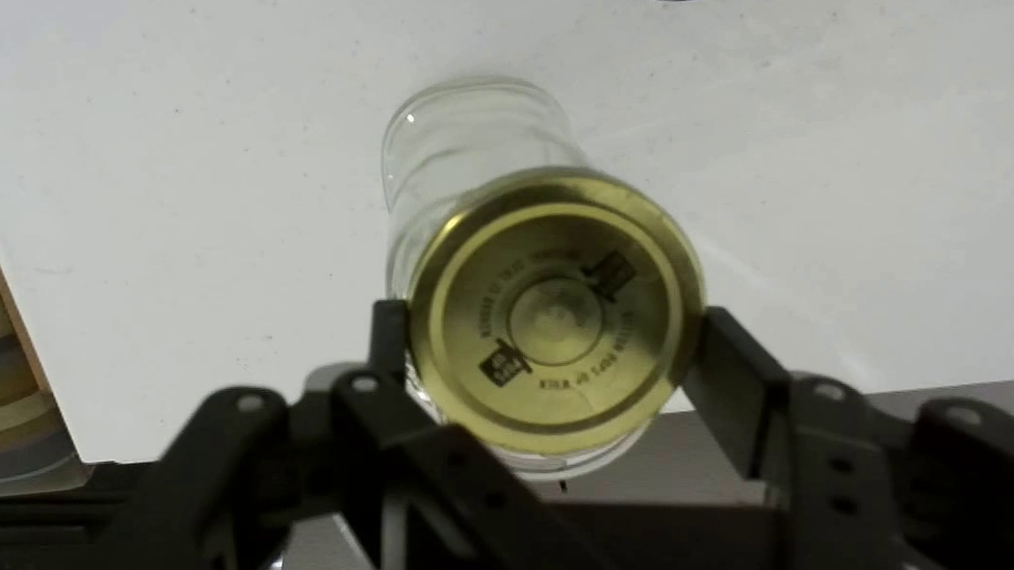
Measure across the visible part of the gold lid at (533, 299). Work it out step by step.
Actual span ≈ 6.2 cm
Opposite edges: (433, 238), (676, 386)
Apparent span = √((676 - 433)² + (386 - 238)²) = 285 px
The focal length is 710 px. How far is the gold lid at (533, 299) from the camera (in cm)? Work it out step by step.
Distance from the camera = focal length × actual span / apparent span = 710 × 6.2 / 285 = 15.4 cm
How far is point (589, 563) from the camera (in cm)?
7.4
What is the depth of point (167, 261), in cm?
35.0
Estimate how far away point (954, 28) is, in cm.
31.7
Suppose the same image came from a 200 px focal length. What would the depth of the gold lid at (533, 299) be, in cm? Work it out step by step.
Distance from the camera = focal length × actual span / apparent span = 200 × 6.2 / 285 = 4.4 cm
